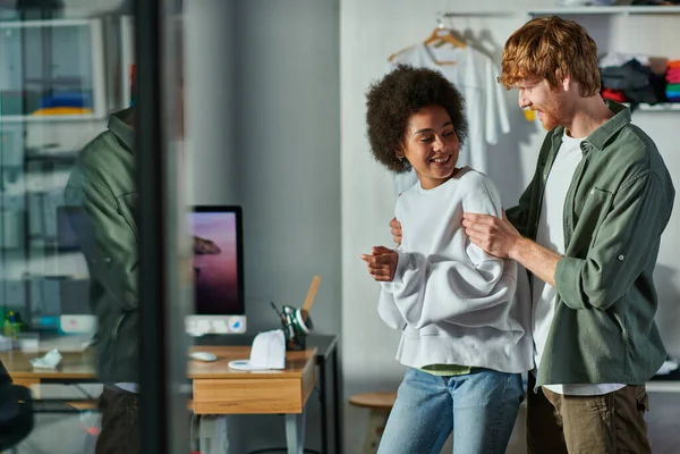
Input: Along the viewing direction, how far away is the man's white t-shirt seen at (557,244)? (Unit: meters)
Output: It's about 3.4m away.
Input: Estimate depth: the computer monitor. (Unit: meters)
Output: 4.8m.
Input: What is the depth value of the point at (576,117)? (Unit: meters)
Output: I'd estimate 3.4m.
Input: Could you estimate how far the point at (67,350) is from the camera? (Unit: meters)
Output: 2.1m.
Input: Check if the woman's white sweatshirt is closer to camera than the point at (177,177). (Y/N)
Output: N
Input: camera to the point at (124,8) distance pls
(Unit: meters)
Output: 2.1m.
Input: Find the real distance, not the image one, between the man's white t-shirt seen at (557,244) and the computer monitor seen at (218,270). (Unit: meters)
Output: It comes to 1.7m.
Input: Estimate how far the point at (124,8) lies from the woman's white sweatshirt seen at (456,283) in the physical scene. (Unit: meters)
Output: Roughly 1.5m in a straight line.
